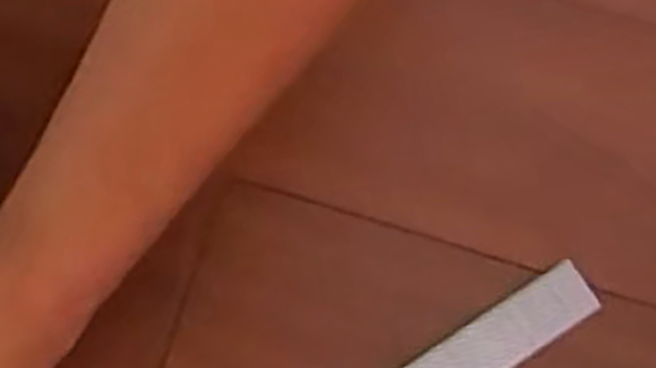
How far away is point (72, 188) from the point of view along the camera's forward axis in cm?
34.6

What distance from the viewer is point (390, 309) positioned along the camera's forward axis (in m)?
0.46

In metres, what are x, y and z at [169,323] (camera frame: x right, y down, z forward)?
(-0.066, 0.058, 0.447)

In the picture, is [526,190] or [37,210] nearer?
[37,210]

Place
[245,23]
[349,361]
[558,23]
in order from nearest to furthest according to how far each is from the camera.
[245,23]
[349,361]
[558,23]

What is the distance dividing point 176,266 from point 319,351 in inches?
2.74

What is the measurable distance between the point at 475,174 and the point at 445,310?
0.06m

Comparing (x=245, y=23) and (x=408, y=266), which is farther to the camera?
(x=408, y=266)

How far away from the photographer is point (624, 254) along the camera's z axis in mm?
475

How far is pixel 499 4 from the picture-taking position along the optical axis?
19.64 inches

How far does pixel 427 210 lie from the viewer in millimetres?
472

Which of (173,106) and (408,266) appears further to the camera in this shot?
(408,266)

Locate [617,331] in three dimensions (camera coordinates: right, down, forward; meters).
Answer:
(0.121, 0.062, 0.468)

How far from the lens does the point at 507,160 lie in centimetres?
48.1

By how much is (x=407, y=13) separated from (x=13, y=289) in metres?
0.23

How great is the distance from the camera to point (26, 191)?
1.157 ft

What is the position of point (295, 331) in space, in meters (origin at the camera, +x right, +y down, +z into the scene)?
(-0.014, 0.062, 0.452)

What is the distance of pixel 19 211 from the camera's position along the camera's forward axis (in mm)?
350

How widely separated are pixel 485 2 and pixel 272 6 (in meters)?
0.19

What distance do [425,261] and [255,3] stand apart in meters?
0.17

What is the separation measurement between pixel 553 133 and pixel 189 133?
204mm

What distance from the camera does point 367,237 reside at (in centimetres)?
46.5

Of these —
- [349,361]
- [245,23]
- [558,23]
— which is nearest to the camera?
[245,23]
